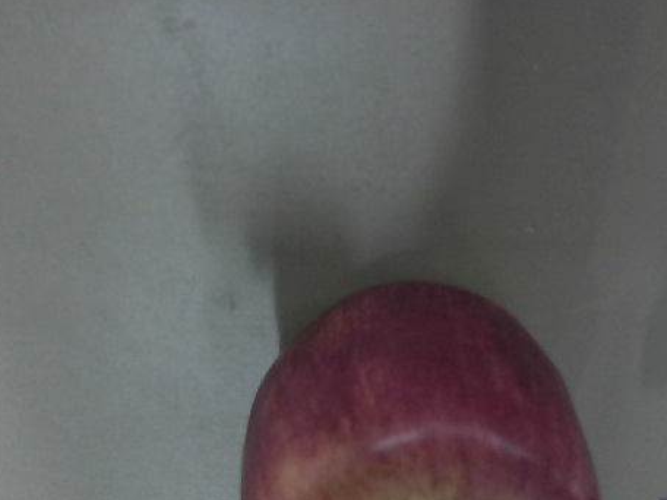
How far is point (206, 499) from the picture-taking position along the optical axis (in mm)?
197

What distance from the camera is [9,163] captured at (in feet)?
0.525

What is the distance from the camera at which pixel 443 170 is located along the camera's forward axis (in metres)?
0.155

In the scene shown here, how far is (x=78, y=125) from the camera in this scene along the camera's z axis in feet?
0.511

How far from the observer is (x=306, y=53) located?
0.147 m

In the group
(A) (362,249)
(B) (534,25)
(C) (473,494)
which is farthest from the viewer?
(A) (362,249)

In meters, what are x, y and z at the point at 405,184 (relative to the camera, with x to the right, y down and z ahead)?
(0.017, -0.015, 0.157)

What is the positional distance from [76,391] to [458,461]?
0.113m

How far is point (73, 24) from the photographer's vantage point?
147mm

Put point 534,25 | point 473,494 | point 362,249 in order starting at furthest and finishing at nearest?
point 362,249, point 534,25, point 473,494

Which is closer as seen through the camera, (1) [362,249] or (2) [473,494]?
(2) [473,494]

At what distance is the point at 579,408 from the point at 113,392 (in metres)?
0.125

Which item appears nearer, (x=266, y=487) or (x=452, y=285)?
(x=266, y=487)

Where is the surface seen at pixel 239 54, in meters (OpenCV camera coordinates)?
(-0.020, -0.041, 0.148)

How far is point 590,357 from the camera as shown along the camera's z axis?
6.79 inches

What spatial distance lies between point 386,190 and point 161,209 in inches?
2.07

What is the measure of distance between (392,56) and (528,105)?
1.26 inches

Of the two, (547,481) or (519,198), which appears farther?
(519,198)

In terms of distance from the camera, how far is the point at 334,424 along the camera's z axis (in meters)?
0.119

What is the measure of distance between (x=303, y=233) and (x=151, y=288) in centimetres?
4.1

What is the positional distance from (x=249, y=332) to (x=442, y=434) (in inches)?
2.87

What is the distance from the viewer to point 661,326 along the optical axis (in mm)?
168

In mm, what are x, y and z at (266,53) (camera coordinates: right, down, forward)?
(-14, -42, 147)
